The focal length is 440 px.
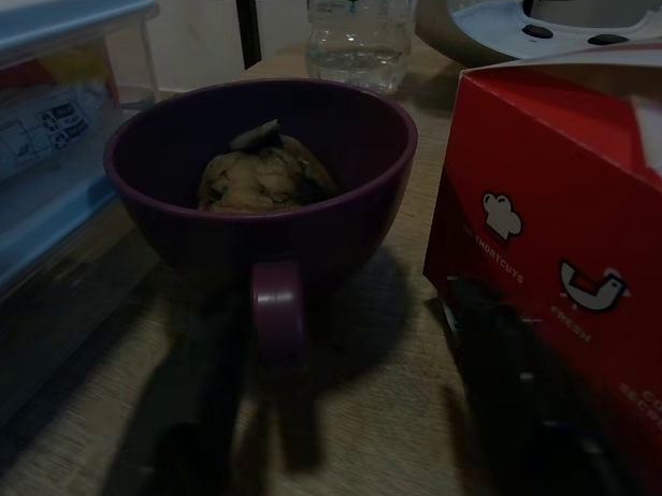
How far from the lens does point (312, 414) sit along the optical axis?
0.144m

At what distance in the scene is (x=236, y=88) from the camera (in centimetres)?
19.3

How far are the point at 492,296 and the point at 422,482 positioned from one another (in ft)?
0.216

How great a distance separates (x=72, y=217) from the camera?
167 millimetres

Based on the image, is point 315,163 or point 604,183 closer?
point 604,183

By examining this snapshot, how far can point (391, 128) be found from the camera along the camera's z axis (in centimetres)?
16.9

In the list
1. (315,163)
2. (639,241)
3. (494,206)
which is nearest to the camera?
(639,241)

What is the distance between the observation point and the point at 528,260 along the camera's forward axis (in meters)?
0.120

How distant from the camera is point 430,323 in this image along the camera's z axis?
0.570ft

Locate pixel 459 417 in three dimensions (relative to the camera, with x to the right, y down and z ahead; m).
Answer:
(0.042, 0.055, 0.142)

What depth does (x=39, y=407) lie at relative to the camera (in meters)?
0.148

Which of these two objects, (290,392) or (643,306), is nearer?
(643,306)

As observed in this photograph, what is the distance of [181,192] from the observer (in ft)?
0.607

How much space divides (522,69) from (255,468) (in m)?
0.143

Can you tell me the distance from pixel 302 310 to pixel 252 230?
0.95 inches

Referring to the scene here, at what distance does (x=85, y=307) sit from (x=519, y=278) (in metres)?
0.169

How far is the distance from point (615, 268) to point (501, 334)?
0.034 m

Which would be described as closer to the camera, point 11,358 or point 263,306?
point 263,306

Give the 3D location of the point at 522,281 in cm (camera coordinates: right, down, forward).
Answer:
(5.4, 1.0, 12.4)

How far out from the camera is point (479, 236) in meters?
0.138

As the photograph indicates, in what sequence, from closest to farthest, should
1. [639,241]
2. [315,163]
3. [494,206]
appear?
1. [639,241]
2. [494,206]
3. [315,163]

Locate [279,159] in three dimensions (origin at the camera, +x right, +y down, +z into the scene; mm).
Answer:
(-21, -36, 177)

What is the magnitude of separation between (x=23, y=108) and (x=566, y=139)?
0.180 meters
